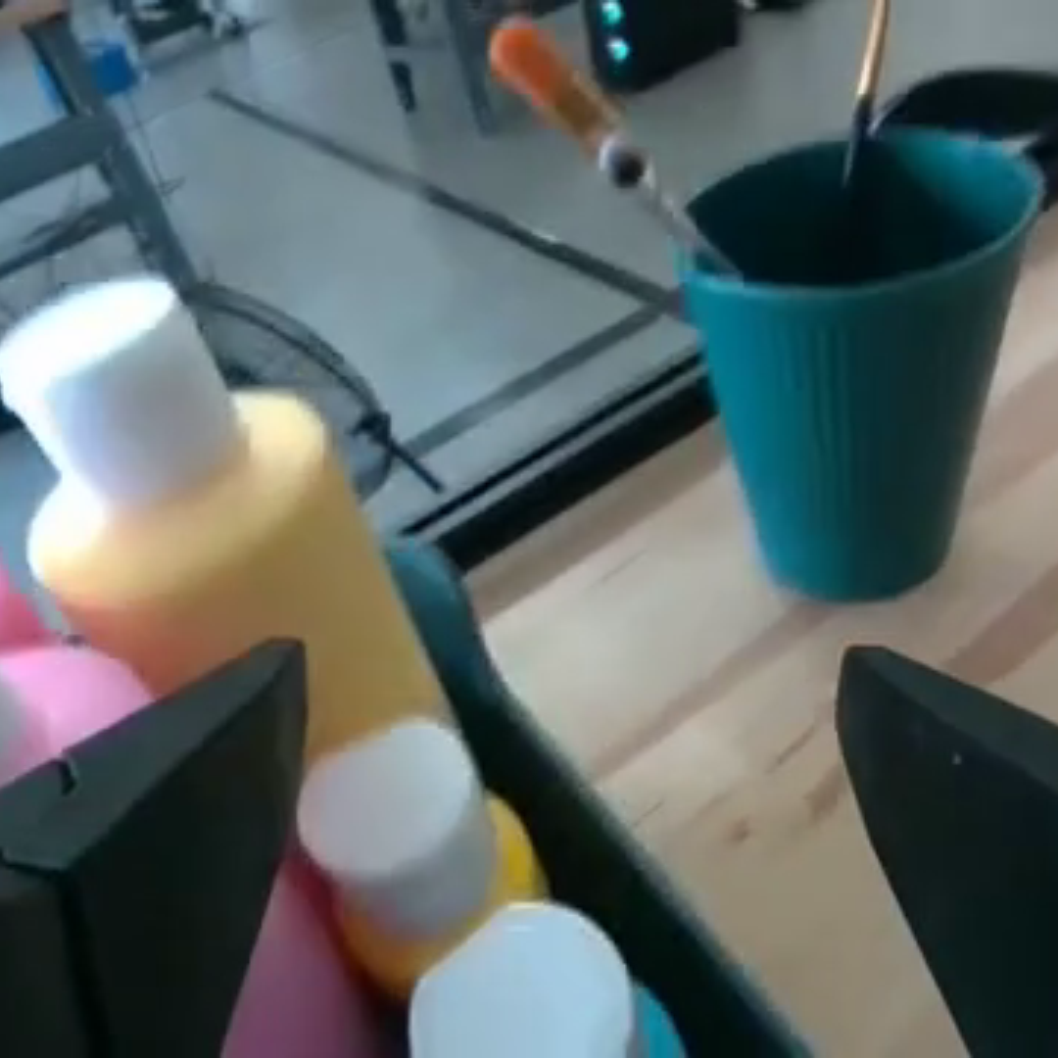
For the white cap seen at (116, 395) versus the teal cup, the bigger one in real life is the teal cup.
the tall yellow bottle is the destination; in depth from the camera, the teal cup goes closer
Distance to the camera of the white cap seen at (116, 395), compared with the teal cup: closer.
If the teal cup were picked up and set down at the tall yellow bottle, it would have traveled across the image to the left.
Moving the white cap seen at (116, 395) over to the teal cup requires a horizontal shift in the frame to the right.
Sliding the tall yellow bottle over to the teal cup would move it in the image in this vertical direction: up.
